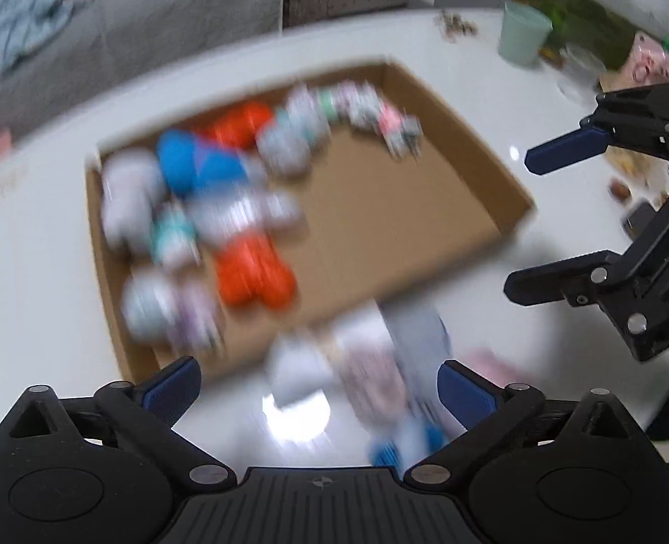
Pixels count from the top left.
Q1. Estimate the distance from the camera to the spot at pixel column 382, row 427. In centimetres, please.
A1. approx. 22.6 cm

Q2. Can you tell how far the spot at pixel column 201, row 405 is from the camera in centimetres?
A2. approx. 23.0 cm

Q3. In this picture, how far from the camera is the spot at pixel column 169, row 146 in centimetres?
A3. approx. 27.8 cm

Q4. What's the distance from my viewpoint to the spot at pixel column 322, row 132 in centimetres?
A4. approx. 30.1 cm

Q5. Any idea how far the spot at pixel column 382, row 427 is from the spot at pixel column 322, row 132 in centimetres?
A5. approx. 23.6 cm

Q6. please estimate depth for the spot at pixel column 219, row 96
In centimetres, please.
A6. approx. 36.4 cm

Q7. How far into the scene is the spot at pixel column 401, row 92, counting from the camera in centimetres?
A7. approx. 33.7 cm

